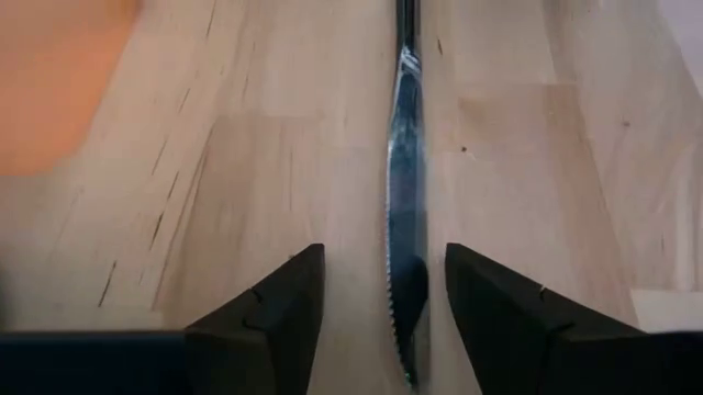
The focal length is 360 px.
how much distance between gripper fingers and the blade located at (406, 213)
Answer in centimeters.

Looks like 1.7 cm.

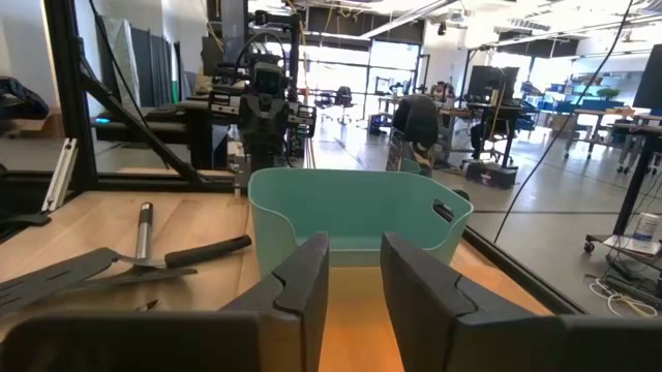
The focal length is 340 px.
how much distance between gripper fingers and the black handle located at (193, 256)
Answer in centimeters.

Looks like 40.4 cm.

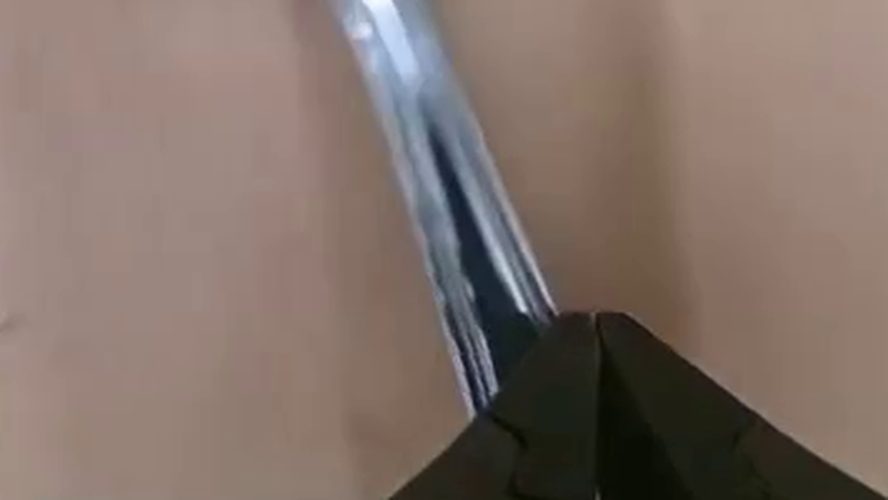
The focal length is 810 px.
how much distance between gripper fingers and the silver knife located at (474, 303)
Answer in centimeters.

Looks like 1.9 cm.

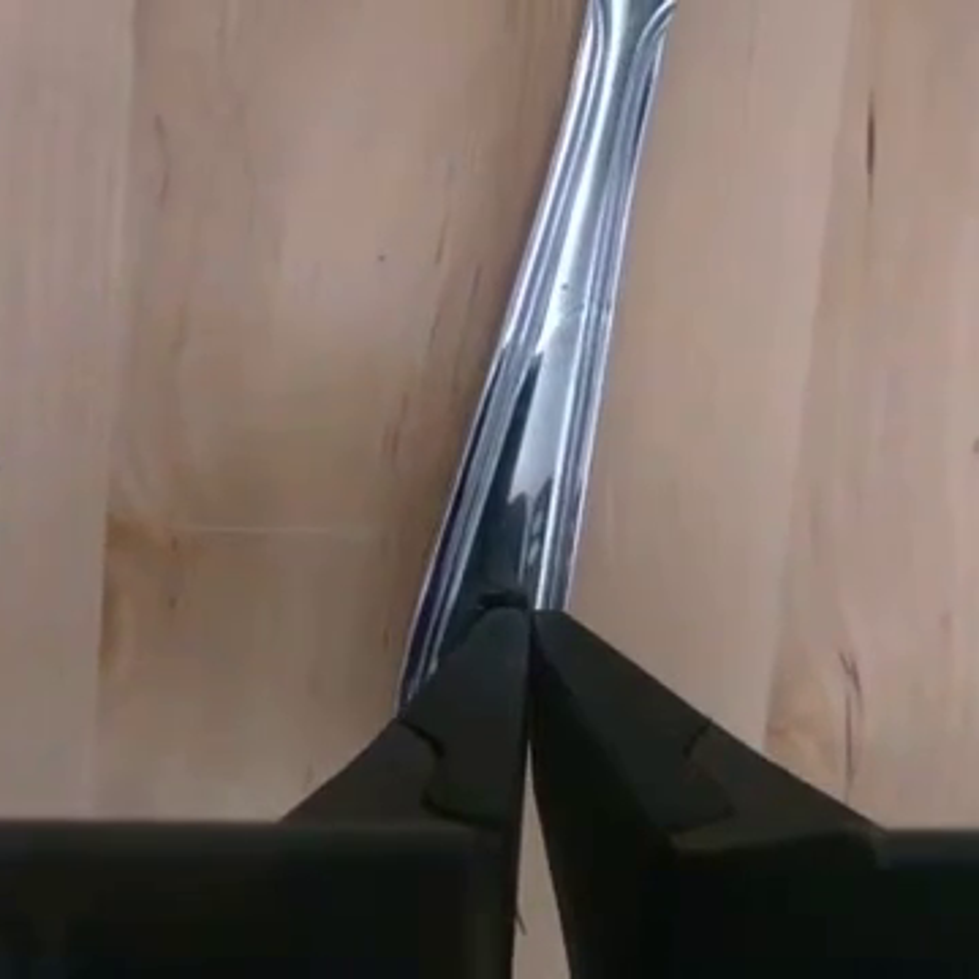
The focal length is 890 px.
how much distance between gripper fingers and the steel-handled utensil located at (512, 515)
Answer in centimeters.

Looks like 1.6 cm.

